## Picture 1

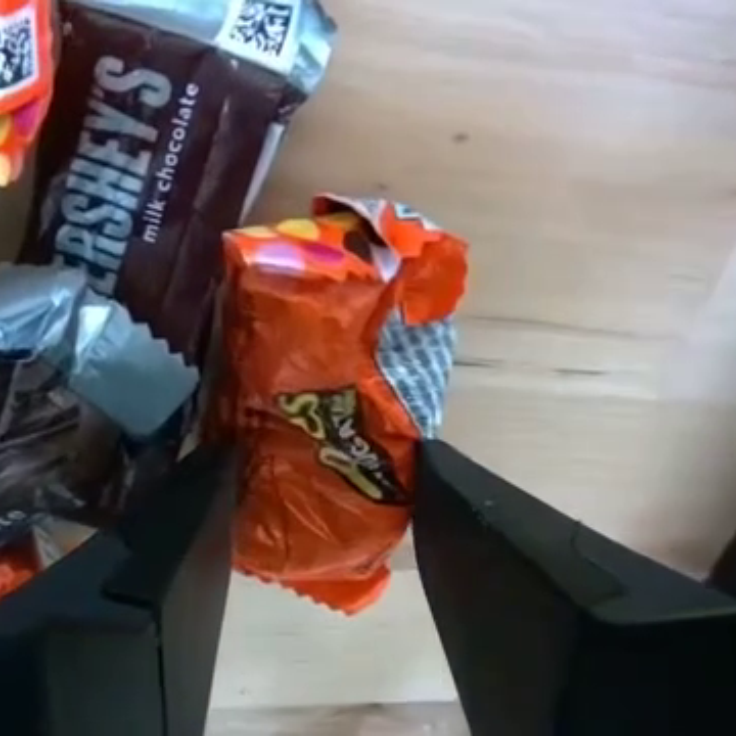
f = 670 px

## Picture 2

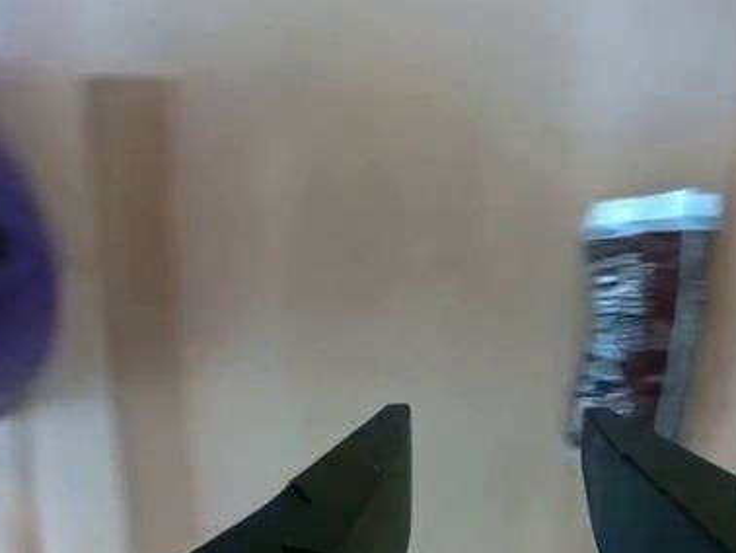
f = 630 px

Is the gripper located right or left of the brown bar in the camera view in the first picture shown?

Right.

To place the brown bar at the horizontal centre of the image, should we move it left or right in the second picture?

Left.

